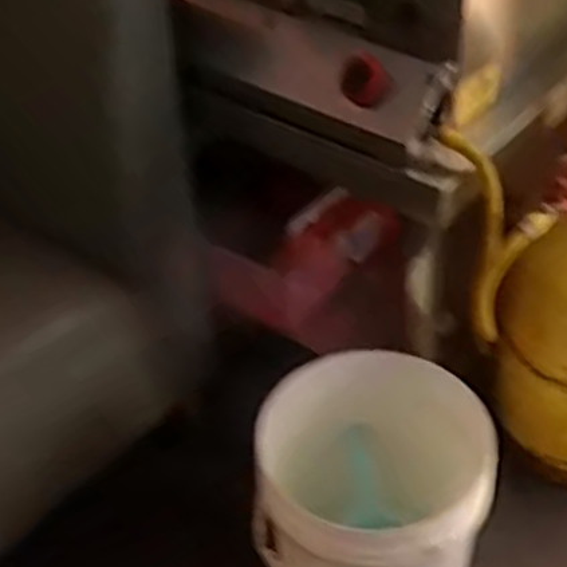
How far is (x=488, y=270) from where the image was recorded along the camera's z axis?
1.14m

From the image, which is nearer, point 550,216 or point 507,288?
point 550,216

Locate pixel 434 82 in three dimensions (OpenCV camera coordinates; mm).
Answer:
(177, -235, 1080)

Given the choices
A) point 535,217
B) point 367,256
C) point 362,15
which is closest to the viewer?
point 535,217

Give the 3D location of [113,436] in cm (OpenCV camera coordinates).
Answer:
(-26.0, 23.5, 144.3)

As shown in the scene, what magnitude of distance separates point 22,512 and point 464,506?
0.77 metres

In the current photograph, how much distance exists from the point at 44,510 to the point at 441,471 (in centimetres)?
62.5

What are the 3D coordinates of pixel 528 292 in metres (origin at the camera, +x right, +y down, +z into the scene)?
(0.349, 0.013, 1.298)

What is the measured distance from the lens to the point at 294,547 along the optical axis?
123.7 cm

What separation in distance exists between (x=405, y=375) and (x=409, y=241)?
36.3 cm

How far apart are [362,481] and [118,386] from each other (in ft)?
1.28

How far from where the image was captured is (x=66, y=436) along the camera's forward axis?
1.43 m

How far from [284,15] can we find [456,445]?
656 mm

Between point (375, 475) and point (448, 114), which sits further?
point (375, 475)

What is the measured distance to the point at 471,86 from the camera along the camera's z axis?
3.751 ft

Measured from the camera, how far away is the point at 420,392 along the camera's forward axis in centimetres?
128.7

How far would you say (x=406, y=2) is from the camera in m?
1.12

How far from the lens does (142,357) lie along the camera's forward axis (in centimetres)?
137.6

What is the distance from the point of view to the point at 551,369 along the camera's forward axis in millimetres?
1305

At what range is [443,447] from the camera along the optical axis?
1341mm

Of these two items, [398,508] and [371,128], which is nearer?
[371,128]

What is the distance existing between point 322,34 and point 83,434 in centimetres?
69.1

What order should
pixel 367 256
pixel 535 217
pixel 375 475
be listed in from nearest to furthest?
pixel 535 217
pixel 375 475
pixel 367 256
